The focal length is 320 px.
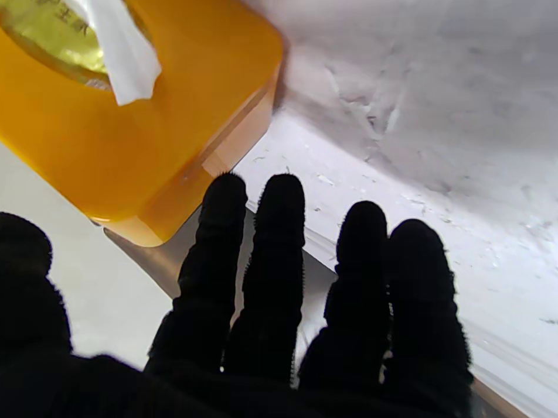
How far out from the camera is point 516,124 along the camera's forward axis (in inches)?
4.30

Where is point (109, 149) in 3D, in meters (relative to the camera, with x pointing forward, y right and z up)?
(0.118, -0.065, 0.023)

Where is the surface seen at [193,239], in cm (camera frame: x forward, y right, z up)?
(49.7, -13.8, -4.8)

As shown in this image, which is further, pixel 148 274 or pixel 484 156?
pixel 148 274

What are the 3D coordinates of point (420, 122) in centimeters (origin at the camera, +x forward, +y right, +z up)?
(13.4, 5.6, 3.4)

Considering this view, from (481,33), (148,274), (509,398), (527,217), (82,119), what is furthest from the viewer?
(148,274)

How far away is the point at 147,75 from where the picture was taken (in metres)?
0.118

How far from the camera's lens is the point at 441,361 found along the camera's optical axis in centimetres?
8.7

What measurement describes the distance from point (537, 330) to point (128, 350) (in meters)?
0.467

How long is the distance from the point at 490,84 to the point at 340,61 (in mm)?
54

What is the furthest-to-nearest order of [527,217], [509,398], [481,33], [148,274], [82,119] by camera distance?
1. [148,274]
2. [509,398]
3. [527,217]
4. [82,119]
5. [481,33]

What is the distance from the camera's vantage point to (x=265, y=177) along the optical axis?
1.051ft

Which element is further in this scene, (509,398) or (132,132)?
(509,398)

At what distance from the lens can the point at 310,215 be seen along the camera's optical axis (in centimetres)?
32.4

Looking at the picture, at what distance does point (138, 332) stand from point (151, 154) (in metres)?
0.425

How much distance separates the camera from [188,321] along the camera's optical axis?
96mm

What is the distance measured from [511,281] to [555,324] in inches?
1.53

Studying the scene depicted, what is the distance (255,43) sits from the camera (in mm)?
137

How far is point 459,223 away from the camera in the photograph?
0.173 meters

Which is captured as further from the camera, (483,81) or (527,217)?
(527,217)

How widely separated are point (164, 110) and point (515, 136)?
12.4 cm

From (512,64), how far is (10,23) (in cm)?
17.3

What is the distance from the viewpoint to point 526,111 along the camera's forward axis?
0.104m
